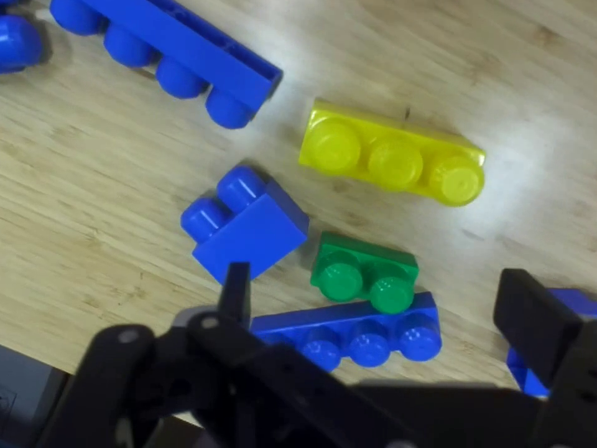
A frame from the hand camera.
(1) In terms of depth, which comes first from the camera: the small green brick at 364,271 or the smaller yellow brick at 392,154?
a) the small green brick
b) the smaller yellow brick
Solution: b)
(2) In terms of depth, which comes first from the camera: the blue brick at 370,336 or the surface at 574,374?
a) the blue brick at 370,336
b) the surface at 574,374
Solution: b)
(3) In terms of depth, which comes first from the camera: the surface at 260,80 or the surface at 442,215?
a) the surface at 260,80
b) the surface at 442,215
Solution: a)
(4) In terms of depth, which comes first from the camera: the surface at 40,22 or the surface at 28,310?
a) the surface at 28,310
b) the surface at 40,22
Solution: b)
